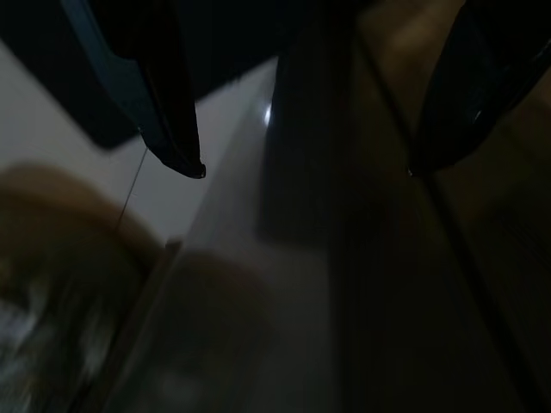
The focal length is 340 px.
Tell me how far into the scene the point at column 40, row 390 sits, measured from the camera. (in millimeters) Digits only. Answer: 754
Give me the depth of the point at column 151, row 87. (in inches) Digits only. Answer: 2.7
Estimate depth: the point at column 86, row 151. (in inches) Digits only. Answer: 34.2
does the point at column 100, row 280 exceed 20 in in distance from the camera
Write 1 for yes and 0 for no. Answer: 1
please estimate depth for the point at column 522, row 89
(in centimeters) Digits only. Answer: 7.2
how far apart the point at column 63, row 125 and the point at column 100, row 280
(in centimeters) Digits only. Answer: 39.7
